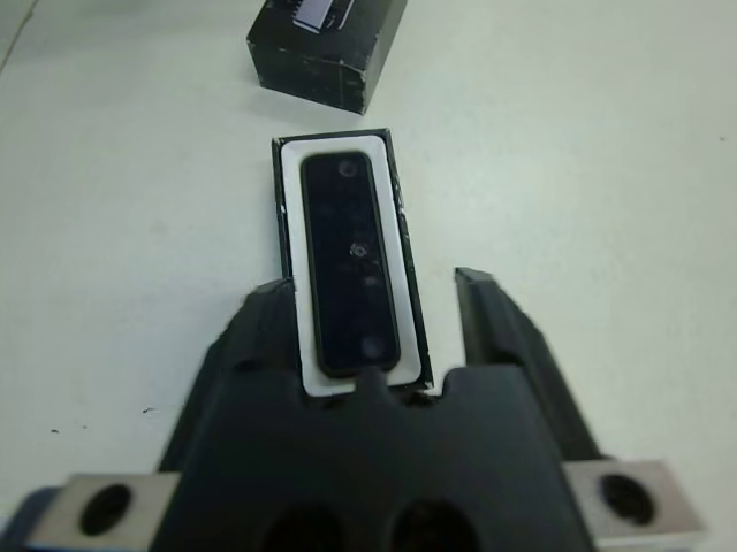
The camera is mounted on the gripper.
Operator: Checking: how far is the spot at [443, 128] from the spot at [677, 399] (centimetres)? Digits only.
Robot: 16.2
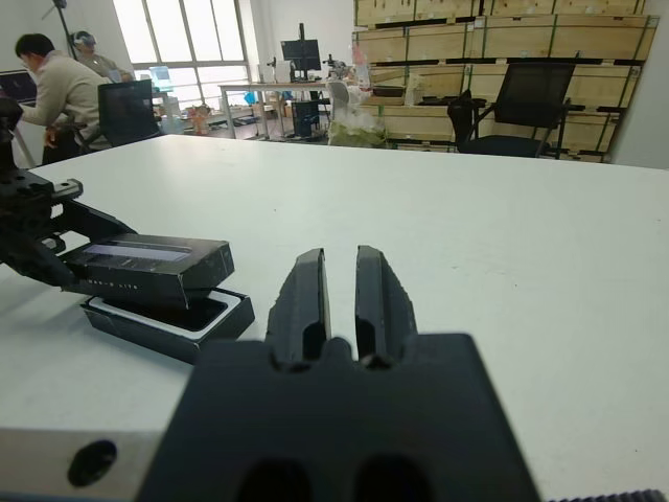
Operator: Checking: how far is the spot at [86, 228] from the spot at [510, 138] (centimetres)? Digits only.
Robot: 243.3
